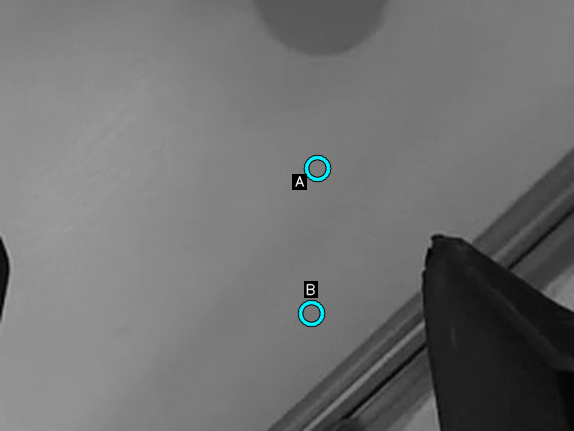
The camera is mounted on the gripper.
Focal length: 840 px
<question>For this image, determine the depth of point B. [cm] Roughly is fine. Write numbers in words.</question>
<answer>thirty-three centimetres</answer>
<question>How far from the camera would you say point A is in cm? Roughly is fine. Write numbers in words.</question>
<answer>thirty centimetres</answer>
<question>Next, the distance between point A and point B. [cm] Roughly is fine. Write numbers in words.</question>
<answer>six centimetres</answer>
